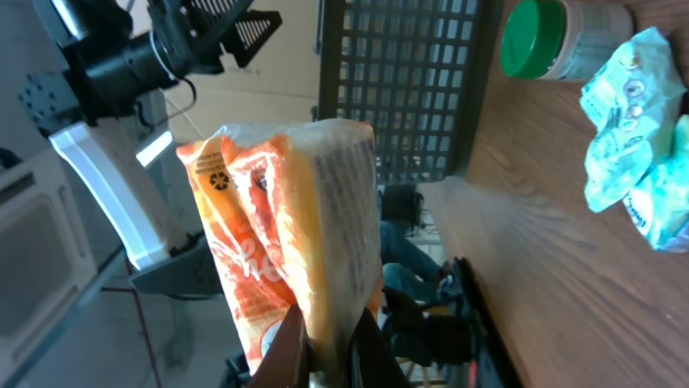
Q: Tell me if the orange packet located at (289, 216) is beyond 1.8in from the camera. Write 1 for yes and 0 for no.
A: 1
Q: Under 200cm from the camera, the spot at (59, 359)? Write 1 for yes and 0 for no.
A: 0
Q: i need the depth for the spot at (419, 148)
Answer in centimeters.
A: 63.0cm.
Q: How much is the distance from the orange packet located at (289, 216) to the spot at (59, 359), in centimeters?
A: 415.8cm.
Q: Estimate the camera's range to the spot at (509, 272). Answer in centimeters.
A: 47.1cm.
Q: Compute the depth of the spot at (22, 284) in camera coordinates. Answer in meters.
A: 2.349m.
